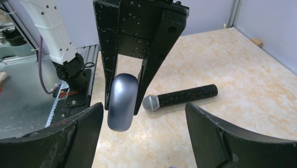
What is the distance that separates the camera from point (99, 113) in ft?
0.440

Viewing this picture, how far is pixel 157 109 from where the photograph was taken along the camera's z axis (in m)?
0.475

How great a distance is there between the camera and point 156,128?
0.431 metres

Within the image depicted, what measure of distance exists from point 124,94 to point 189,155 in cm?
30.2

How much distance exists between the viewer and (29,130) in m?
0.464

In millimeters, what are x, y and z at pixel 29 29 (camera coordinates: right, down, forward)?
(-547, -256, 690)

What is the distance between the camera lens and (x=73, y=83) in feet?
1.753

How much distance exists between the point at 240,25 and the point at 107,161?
0.858 m

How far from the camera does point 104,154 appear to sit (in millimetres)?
394

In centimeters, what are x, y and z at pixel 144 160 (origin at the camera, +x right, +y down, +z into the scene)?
(-1.0, 18.6, 37.3)

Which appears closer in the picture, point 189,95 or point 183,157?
point 183,157

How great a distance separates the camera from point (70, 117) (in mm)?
101

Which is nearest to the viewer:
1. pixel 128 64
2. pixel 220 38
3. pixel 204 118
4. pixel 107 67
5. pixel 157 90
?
pixel 204 118

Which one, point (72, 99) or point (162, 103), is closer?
point (162, 103)

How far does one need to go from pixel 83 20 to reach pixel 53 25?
1.195 feet

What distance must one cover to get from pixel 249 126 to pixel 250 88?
0.150 m

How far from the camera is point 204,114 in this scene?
0.350 ft
